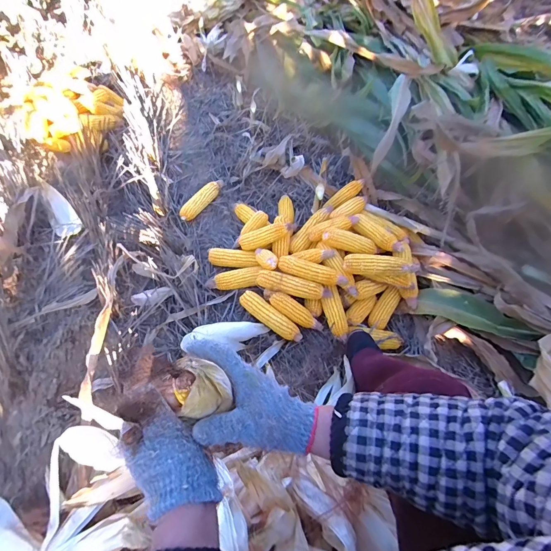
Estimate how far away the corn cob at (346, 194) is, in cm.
120.8
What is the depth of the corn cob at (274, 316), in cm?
95.2
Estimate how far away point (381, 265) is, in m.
0.924
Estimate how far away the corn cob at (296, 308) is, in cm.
96.9
